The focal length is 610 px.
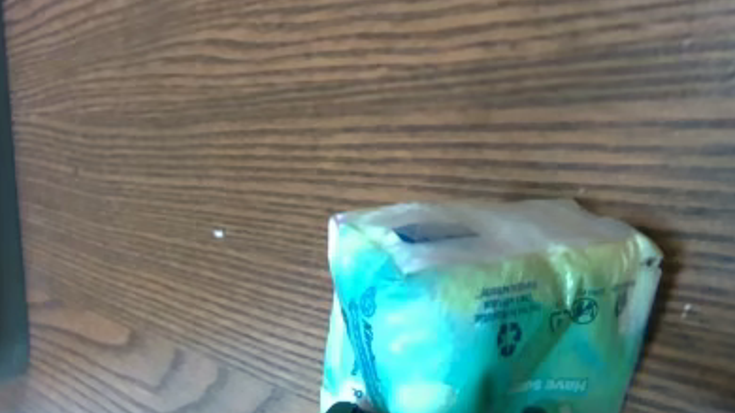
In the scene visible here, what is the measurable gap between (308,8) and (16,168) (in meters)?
0.255

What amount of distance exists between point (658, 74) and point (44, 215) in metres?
0.313

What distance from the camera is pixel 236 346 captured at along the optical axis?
0.209 m

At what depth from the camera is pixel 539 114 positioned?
11.9cm

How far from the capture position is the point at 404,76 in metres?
0.144

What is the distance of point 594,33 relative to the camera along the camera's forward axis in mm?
109

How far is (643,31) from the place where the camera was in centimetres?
10.2

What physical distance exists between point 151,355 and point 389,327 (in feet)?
0.656

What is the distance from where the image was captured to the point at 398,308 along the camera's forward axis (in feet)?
0.267

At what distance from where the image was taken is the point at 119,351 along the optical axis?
0.916 feet

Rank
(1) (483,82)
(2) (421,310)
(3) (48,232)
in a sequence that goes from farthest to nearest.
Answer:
(3) (48,232), (1) (483,82), (2) (421,310)

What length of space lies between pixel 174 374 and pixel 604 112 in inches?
7.71

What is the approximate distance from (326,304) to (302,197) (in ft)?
0.101

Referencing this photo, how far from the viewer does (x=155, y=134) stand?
0.235 m

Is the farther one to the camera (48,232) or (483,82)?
(48,232)

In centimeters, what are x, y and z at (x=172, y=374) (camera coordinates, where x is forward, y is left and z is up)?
(24.4, 7.4, -6.5)

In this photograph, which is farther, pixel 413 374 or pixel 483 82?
pixel 483 82

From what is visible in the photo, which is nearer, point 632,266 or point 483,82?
point 632,266

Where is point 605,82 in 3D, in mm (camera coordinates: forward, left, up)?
(108, -44, 23)

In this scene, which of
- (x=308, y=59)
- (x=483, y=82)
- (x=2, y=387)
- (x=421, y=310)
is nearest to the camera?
(x=421, y=310)

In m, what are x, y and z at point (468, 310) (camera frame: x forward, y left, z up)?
(0.080, -0.014, -0.014)

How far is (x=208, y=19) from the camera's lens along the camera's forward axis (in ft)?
0.666

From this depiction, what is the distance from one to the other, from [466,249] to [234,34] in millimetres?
132
